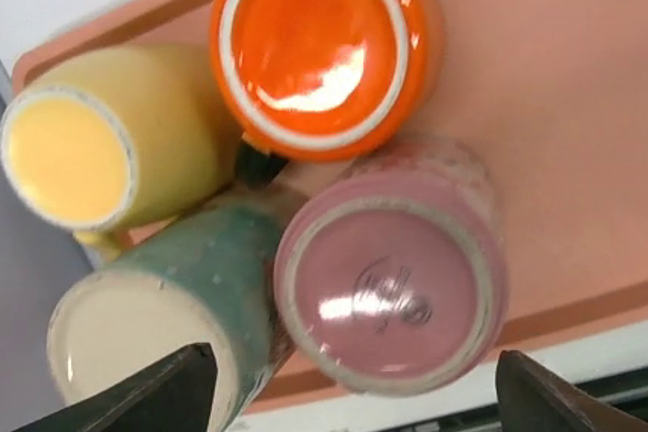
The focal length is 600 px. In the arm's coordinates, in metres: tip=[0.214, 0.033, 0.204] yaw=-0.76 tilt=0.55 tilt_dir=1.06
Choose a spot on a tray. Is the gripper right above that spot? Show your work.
Tray: at (606, 82)
Spot straight below the gripper: (389, 277)
Error right in the picture ≈ 0.087 m
Error up in the picture ≈ 0.064 m
Picture right, in the arm's axes = (cos(yaw), sin(yaw)) = (cos(-0.76), sin(-0.76)) = (0.725, -0.689)
Picture up, in the arm's axes = (-sin(yaw), cos(yaw)) = (0.689, 0.725)
Move = error right * picture right + error up * picture up = 0.087 * (0.725, -0.689) + 0.064 * (0.689, 0.725) = (0.107, -0.014) m
Target = tip + move = (0.214, 0.033) + (0.107, -0.014) = (0.321, 0.019) m
Length of the move = sqrt(0.107^2 + (-0.014)^2) = 0.108 m
Lined up (within 0.02 m)? 0.108 >= 0.02, so no
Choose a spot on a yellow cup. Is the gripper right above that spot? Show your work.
Yellow cup: at (121, 138)
Spot straight below the gripper: (389, 277)
Error right in the picture ≈ -0.101 m
Error up in the picture ≈ 0.046 m
Picture right, in the arm's axes = (cos(yaw), sin(yaw)) = (cos(-0.76), sin(-0.76)) = (0.725, -0.689)
Picture up, in the arm's axes = (-sin(yaw), cos(yaw)) = (0.689, 0.725)
Move = error right * picture right + error up * picture up = -0.101 * (0.725, -0.689) + 0.046 * (0.689, 0.725) = (-0.042, 0.103) m
Target = tip + move = (0.214, 0.033) + (-0.042, 0.103) = (0.172, 0.136) m
Length of the move = sqrt((-0.042)^2 + 0.103^2) = 0.111 m
Lined up (within 0.02 m)? 0.111 >= 0.02, so no
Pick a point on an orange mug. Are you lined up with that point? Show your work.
Orange mug: at (326, 28)
Spot straight below the gripper: (389, 277)
Error right in the picture ≈ -0.028 m
Error up in the picture ≈ 0.083 m
Picture right, in the arm's axes = (cos(yaw), sin(yaw)) = (cos(-0.76), sin(-0.76)) = (0.725, -0.689)
Picture up, in the arm's axes = (-sin(yaw), cos(yaw)) = (0.689, 0.725)
Move = error right * picture right + error up * picture up = -0.028 * (0.725, -0.689) + 0.083 * (0.689, 0.725) = (0.037, 0.079) m
Target = tip + move = (0.214, 0.033) + (0.037, 0.079) = (0.251, 0.112) m
Length of the move = sqrt(0.037^2 + 0.079^2) = 0.087 m
Lined up (within 0.02 m)? 0.087 >= 0.02, so no
